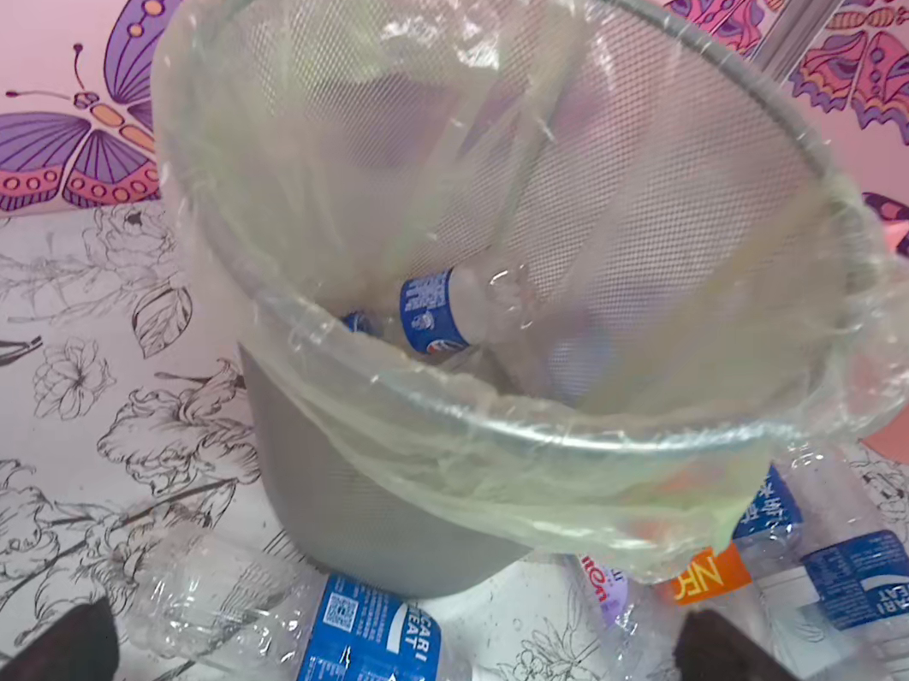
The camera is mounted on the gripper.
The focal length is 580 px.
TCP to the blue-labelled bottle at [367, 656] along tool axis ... 133 millimeters
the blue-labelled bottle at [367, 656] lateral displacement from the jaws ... 16 millimeters to the left
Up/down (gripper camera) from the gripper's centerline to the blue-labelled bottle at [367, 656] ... Down
